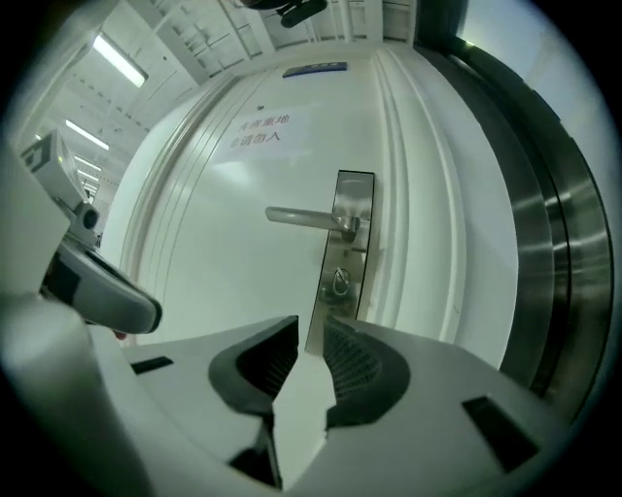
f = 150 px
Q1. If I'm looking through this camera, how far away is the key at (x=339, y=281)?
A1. It's roughly 0.220 meters from the lens.

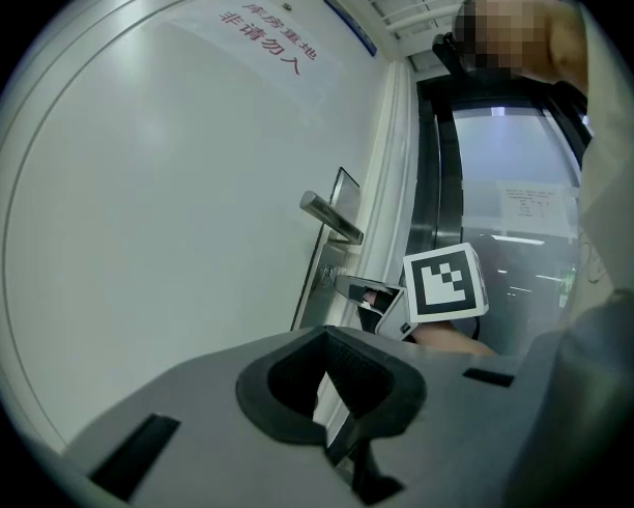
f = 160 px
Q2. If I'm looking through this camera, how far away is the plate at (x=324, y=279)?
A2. It's roughly 0.275 meters from the lens.

